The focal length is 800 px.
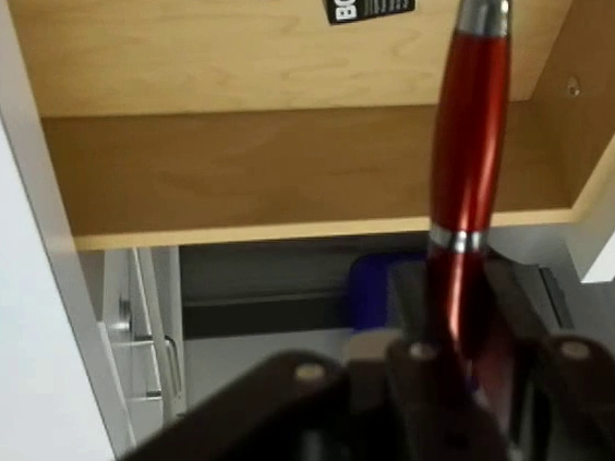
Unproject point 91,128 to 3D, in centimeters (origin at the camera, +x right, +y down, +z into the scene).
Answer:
(-12.4, -5.9, 45.7)

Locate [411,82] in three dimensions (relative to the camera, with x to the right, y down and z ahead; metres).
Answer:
(0.060, -0.085, 0.459)

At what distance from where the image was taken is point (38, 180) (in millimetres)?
269

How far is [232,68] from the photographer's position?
43.3 centimetres

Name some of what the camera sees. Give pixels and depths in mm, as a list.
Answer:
- red pen [472,120]: 139 mm

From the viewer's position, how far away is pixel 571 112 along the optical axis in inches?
17.05

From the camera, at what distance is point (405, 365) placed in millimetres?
124

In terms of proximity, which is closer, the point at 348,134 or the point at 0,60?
the point at 0,60

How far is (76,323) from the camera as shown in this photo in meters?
0.335

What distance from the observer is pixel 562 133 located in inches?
17.57

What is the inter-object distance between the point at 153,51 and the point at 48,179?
5.97 inches

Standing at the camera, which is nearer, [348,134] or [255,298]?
[348,134]

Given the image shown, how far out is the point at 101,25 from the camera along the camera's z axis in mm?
398

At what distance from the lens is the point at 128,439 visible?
0.464 meters

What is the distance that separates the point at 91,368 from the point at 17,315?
0.197ft

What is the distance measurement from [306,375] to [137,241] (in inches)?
12.59

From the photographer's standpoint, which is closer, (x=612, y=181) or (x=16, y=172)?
(x=16, y=172)

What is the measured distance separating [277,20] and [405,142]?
11.0cm
